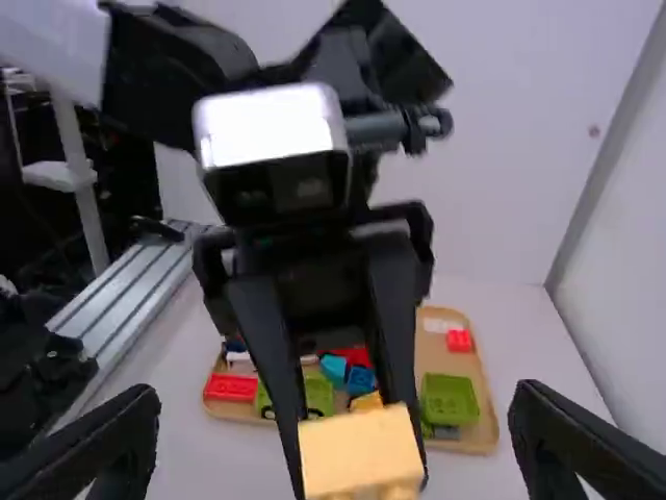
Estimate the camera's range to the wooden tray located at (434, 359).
612 mm
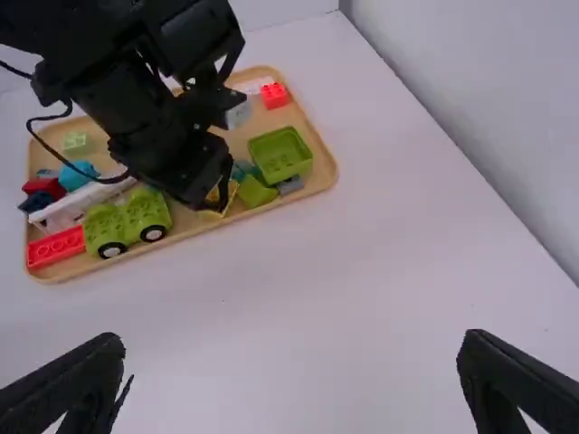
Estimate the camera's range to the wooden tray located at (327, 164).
462 mm
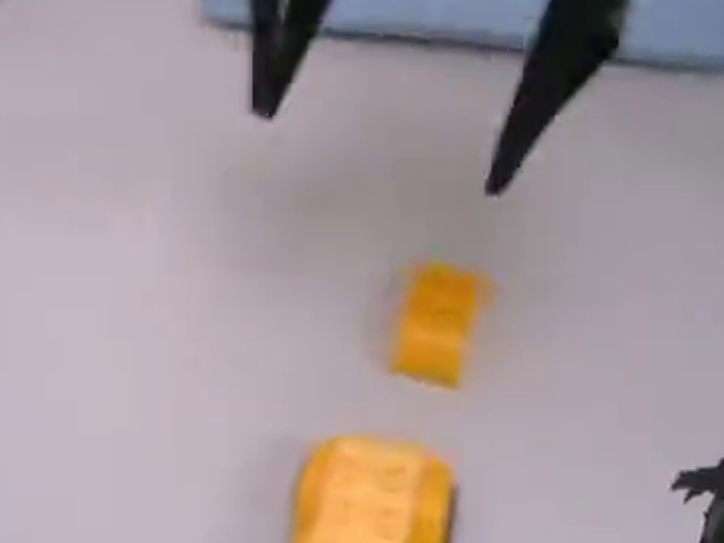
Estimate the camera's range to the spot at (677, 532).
305 mm
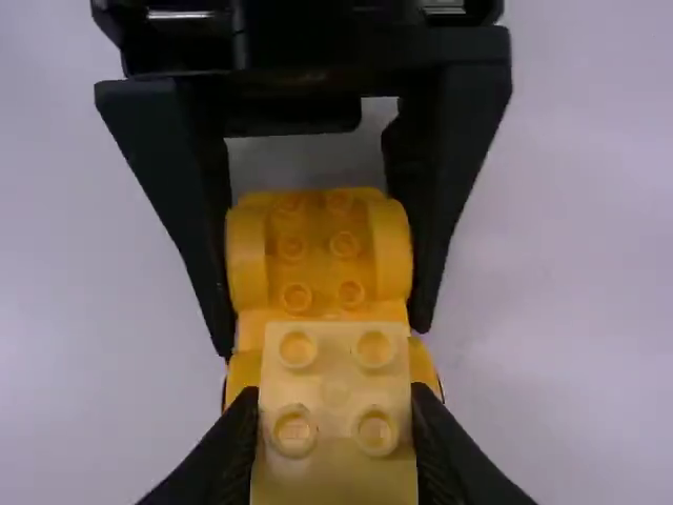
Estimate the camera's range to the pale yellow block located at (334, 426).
87 mm
